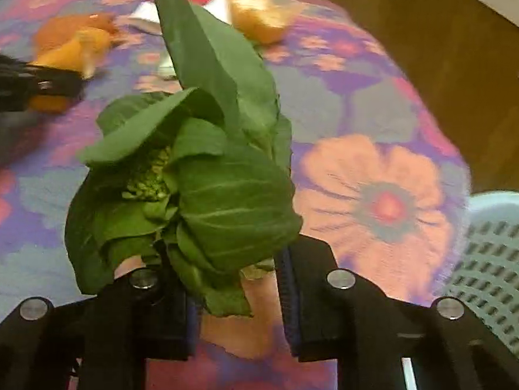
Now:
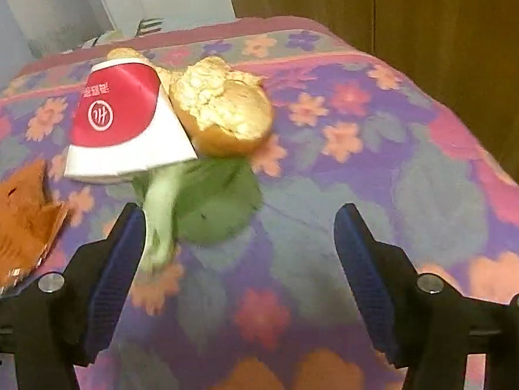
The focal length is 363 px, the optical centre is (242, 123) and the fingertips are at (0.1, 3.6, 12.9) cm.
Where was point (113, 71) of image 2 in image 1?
out of view
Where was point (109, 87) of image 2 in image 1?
out of view
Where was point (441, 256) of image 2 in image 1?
[374, 135]
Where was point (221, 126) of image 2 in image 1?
[255, 11]
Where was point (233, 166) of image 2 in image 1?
[251, 43]
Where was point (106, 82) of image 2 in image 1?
out of view
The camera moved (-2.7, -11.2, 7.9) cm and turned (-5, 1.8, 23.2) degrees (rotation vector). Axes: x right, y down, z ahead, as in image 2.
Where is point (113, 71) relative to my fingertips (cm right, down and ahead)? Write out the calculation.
In image 1: out of view, so can't triangulate
Depth by eye ~ 22.7 cm
Right of the camera ~ -8.6 cm
Down from the camera ~ -3.5 cm
Offset = (right, down, depth) - fingertips = (-8.6, -3.5, 22.7) - (0.1, 3.6, 12.9) = (-8.7, -7.1, 9.8) cm
Would the fingertips close on that exact spot? no
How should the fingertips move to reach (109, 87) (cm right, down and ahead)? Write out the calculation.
In image 1: out of view, so can't triangulate
Depth by eye ~ 22.8 cm
Right of the camera ~ -8.8 cm
Down from the camera ~ -2.4 cm
Offset = (right, down, depth) - fingertips = (-8.8, -2.4, 22.8) - (0.1, 3.6, 12.9) = (-8.9, -6.0, 9.9) cm
Would the fingertips close on that exact spot? no
